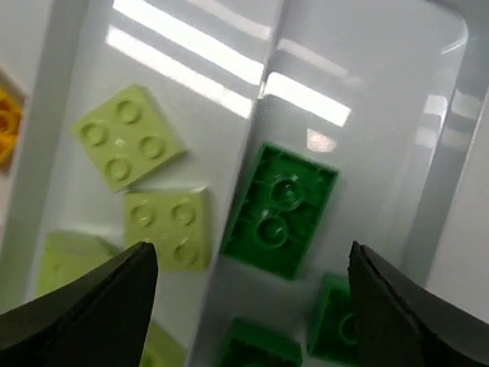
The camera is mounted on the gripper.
<question>Compared with the dark green lego near (333,338), is the square green lego near (126,138) on the right or the left in the picture?</question>
<answer>left</answer>
<question>To bring the dark green lego near (333,338) over to the square green lego near (126,138), does the robot need to move it down or up in the image?</question>
<answer>up</answer>
